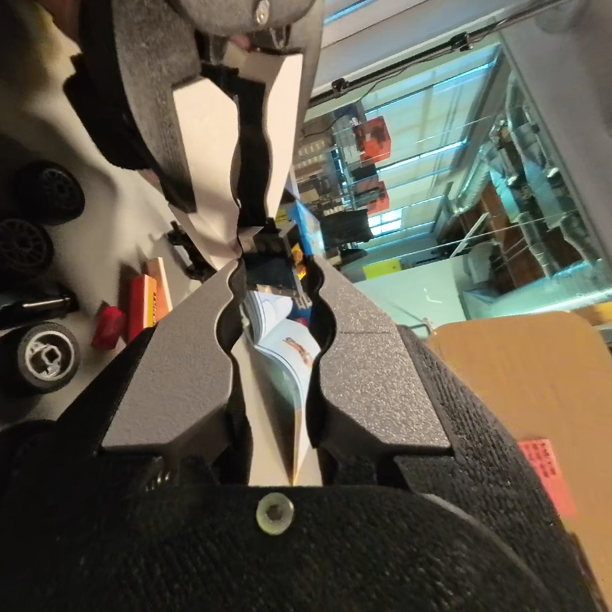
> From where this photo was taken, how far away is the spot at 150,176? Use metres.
about 0.131 m
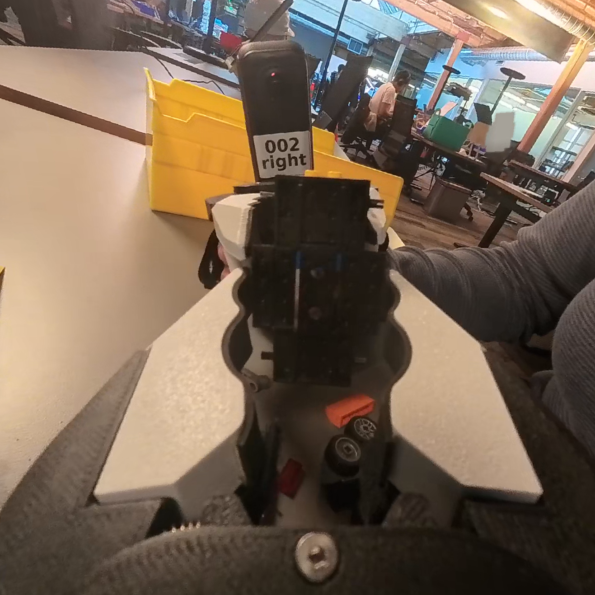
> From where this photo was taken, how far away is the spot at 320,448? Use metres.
about 0.198 m
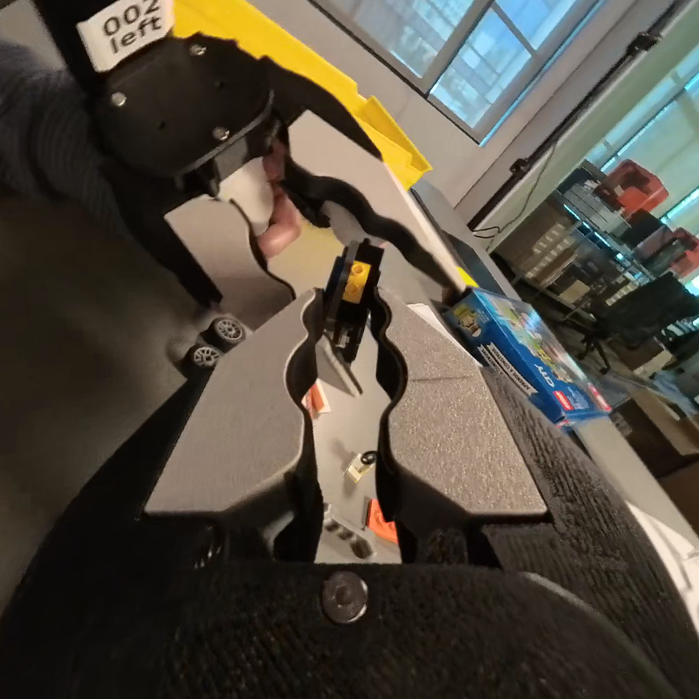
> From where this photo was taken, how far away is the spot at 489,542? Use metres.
about 0.062 m
